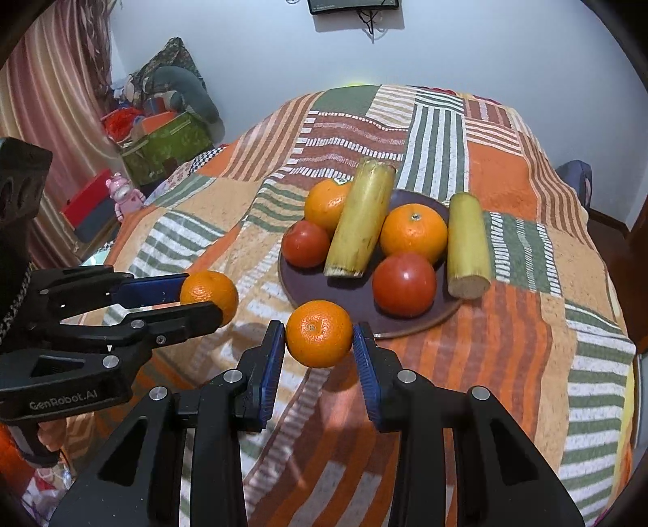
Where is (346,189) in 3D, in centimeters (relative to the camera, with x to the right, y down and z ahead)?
(2.9, -7.8, 23.7)

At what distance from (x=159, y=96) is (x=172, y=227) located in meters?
1.370

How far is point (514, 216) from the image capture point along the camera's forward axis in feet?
0.765

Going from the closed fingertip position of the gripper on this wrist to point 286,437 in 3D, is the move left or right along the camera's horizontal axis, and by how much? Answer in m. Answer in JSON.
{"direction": "left", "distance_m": 0.021}

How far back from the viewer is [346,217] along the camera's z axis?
210 mm

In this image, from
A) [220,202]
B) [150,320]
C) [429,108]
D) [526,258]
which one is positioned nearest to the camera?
[150,320]

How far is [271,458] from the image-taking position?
0.128 metres

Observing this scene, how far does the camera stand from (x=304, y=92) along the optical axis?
1.069m

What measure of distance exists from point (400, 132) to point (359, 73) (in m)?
0.881

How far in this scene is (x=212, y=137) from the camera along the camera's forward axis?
1.408m

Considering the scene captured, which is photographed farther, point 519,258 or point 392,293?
point 519,258

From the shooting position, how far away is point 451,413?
0.196 feet

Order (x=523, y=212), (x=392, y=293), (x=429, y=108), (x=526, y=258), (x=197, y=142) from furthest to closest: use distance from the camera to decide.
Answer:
(x=197, y=142) → (x=429, y=108) → (x=523, y=212) → (x=526, y=258) → (x=392, y=293)

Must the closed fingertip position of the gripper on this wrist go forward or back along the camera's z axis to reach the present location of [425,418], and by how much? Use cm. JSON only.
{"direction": "back", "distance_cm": 7.3}

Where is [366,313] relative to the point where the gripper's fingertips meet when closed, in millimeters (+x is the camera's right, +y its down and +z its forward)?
(40, 0, 71)

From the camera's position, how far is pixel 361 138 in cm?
38.0

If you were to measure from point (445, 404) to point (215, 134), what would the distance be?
5.810ft

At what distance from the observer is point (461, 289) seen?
161mm

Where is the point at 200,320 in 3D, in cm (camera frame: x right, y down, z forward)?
(-5.9, 2.6, 11.7)

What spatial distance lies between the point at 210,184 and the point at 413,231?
367 mm

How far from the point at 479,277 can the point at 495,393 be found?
0.283 feet

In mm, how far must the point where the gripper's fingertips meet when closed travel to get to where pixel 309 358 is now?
20

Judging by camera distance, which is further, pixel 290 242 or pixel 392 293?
pixel 290 242

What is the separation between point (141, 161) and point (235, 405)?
5.265ft

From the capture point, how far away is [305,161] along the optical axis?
0.392 m

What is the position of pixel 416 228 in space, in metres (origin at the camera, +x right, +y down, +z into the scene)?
(0.082, -0.034, 0.194)
